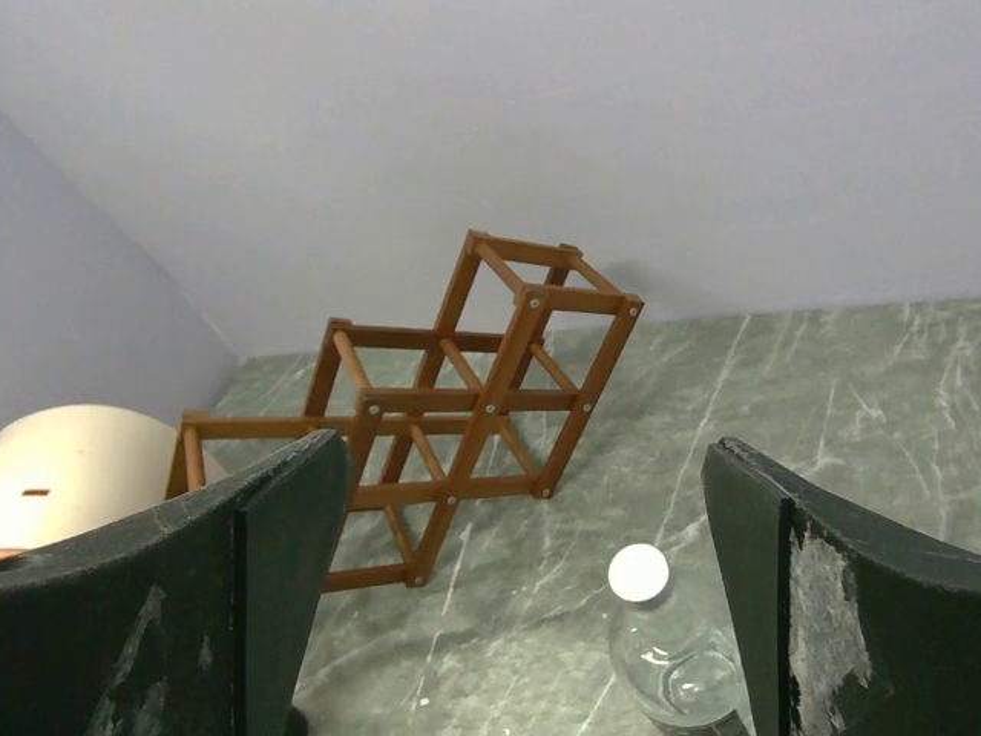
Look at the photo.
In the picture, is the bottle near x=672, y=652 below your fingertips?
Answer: yes
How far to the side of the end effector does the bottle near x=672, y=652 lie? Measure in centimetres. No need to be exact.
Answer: 8 centimetres to the right
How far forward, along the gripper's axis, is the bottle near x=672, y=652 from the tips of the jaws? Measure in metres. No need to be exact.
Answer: around 0.04 metres
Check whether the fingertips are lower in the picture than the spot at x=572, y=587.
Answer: no
